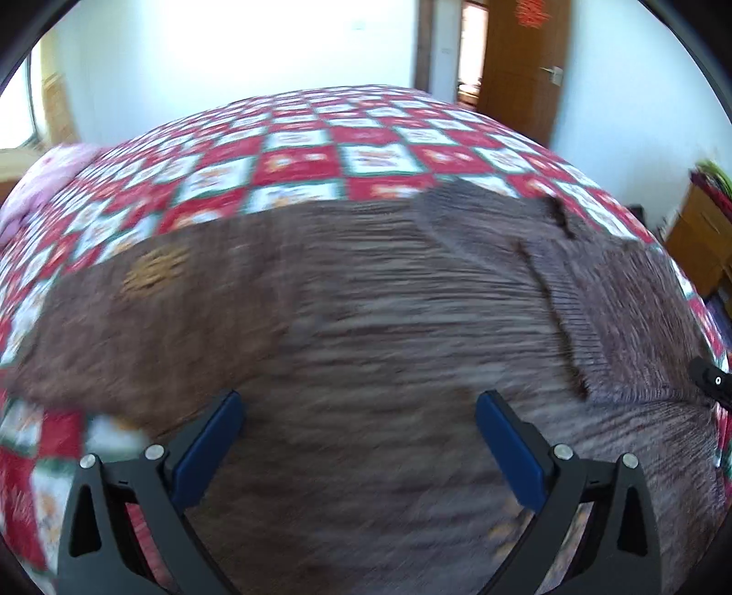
pixel (377, 275) distance from lens: 16.7 centimeters
depth at pixel (575, 299): 15.7 centimeters
front-most of pixel (162, 333), pixel (284, 450): Pixel (284, 450)
pixel (366, 248) z-depth: 18.2 centimeters
pixel (433, 454) camera distance: 10.3 centimeters
pixel (364, 511) z-depth: 8.9 centimeters
